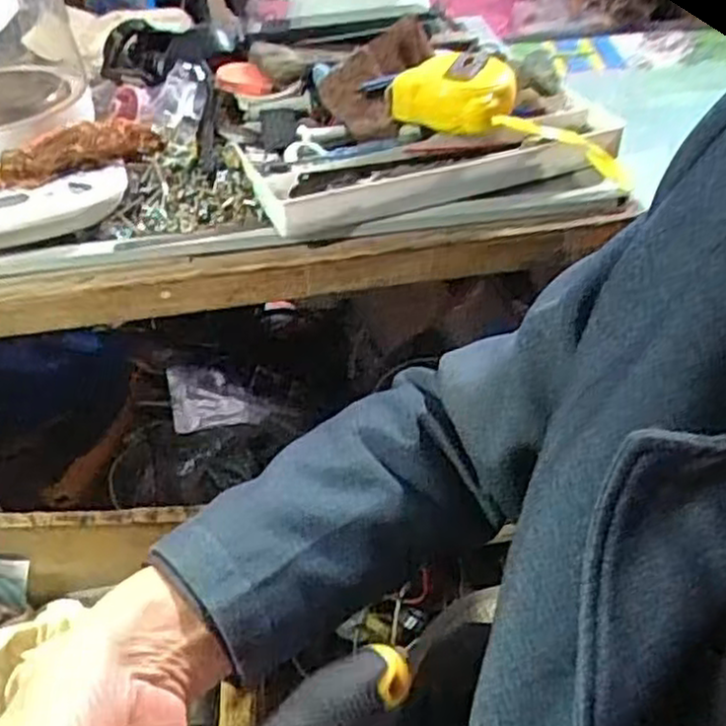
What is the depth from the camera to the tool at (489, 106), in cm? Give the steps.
Edge pixels: (386, 95), (623, 168)
Real size across the view ≈ 18.5 cm
Size in the image = √((623 - 386)² + (168 - 95)²) = 248 px
Focal length ≈ 780 px
Depth = focal length · real size / size in the image = 780 · 18.5 / 248 = 58.2 cm
